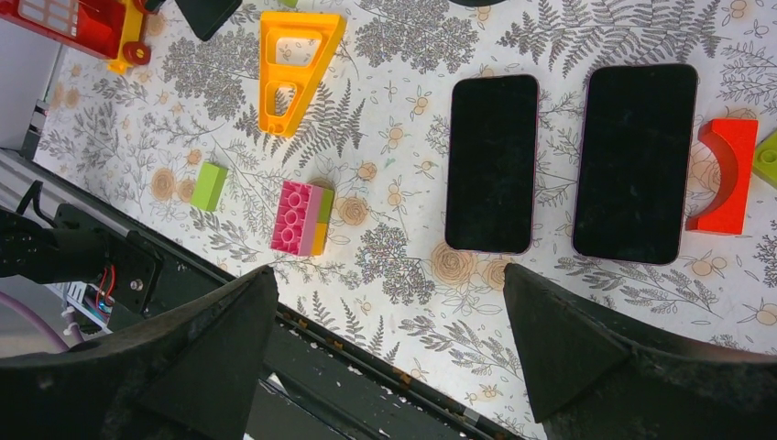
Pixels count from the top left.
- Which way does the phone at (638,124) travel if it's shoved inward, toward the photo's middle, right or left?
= left
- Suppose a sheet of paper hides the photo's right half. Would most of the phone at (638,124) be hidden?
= yes
